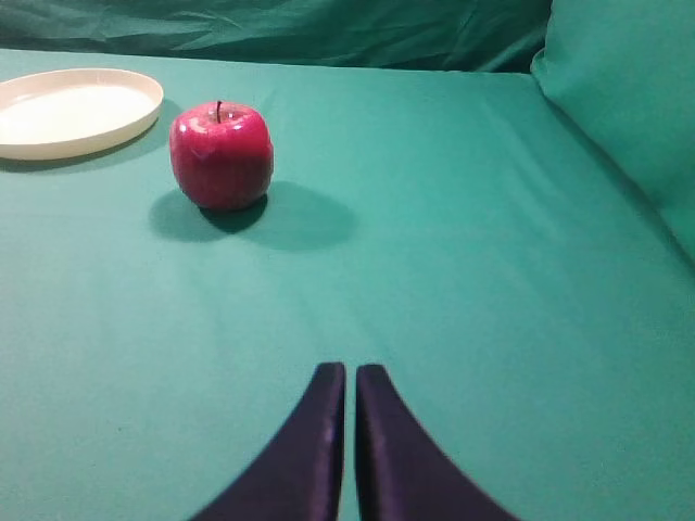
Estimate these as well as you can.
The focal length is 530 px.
lens-to-yellow plate near (76, 107) distance: 0.555 m.
lens-to-apple near (220, 154) distance: 0.370 m.
lens-to-point at (628, 36) distance: 0.438 m.
lens-to-point at (555, 353) distance: 0.306 m.
